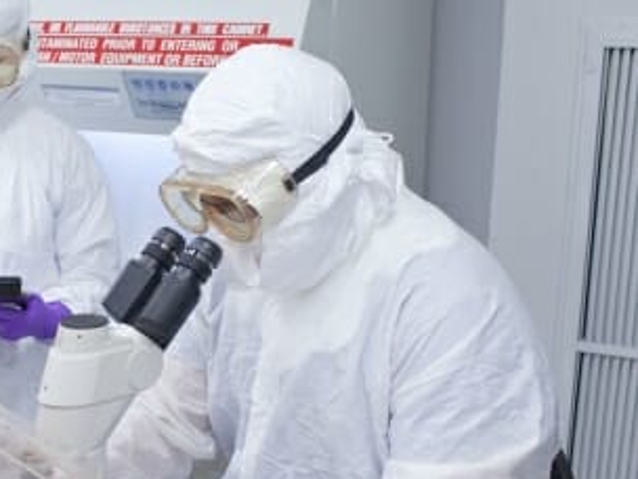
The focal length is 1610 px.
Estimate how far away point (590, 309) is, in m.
3.04
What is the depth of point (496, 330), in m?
1.95
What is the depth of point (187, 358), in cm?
230.9
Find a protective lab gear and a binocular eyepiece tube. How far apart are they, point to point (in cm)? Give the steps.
Protective lab gear: at (351, 387), depth ≈ 204.7 cm
Binocular eyepiece tube: at (162, 284), depth ≈ 174.6 cm
Gap in the image plane ≈ 27.5 cm
Depth gap = 204.7 - 174.6 = 30.1 cm
Distance = √(gap in the image plane² + depth gap²) = √(27.5² + 30.1²) = 40.8 cm
